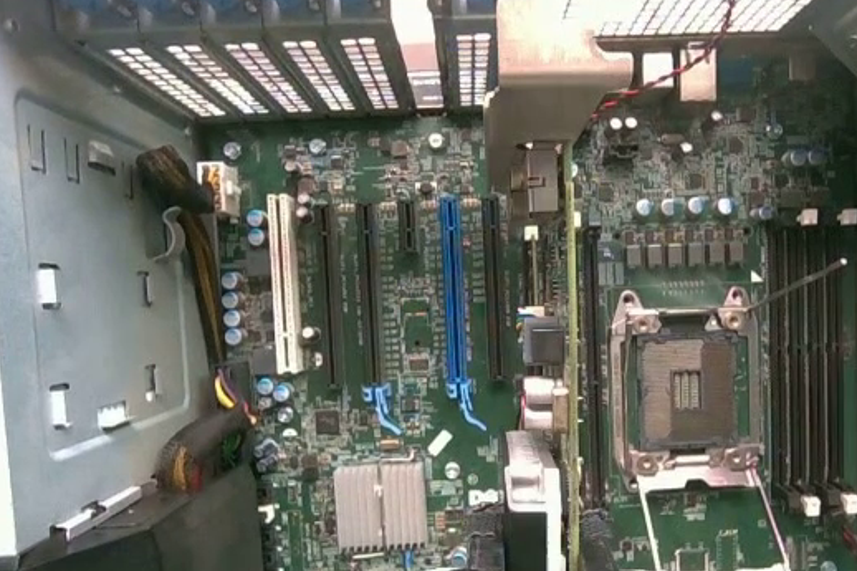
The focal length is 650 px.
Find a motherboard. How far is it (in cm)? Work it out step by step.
Position in the image: (397, 316)
Opposite edges: (225, 338), (853, 334)
Span in pixels = √((853 - 225)² + (338 - 334)²) = 628 px
Real span ≈ 31.8 cm
Distance = focal length · real span / span in pixels = 650 · 31.8 / 628 = 32.9 cm
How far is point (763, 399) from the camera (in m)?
0.34
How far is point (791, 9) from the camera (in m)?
0.27
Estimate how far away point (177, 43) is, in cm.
22.3
